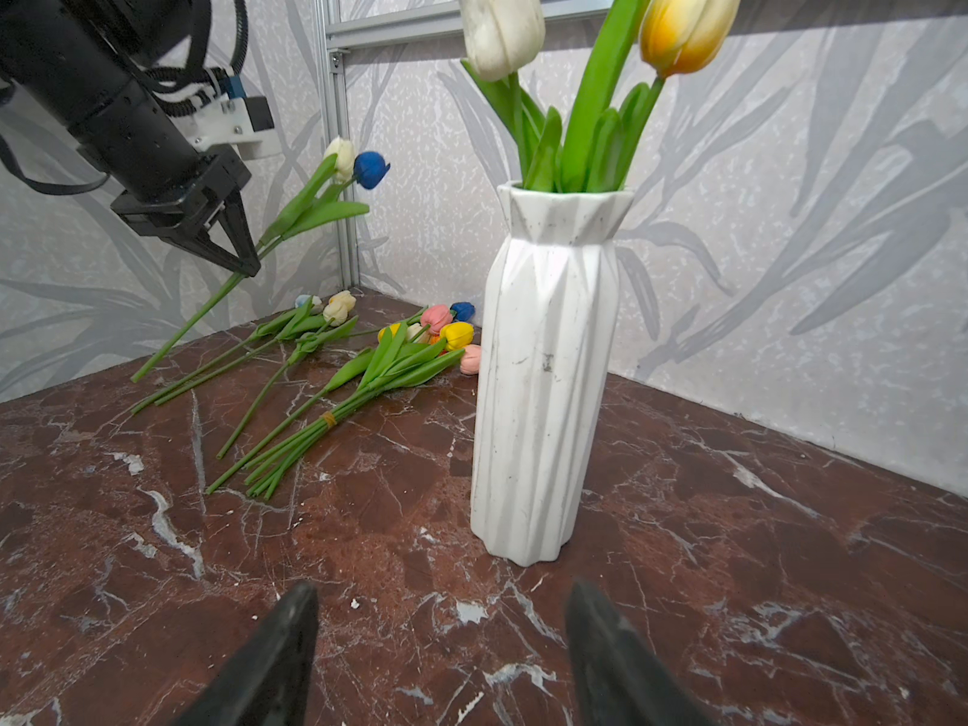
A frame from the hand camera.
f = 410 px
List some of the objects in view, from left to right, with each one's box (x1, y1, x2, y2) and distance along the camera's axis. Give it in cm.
1. pink tulip: [420, 305, 453, 336], 54.6 cm
2. yellow tulip: [439, 322, 474, 351], 52.6 cm
3. white vase: [471, 185, 633, 566], 21.4 cm

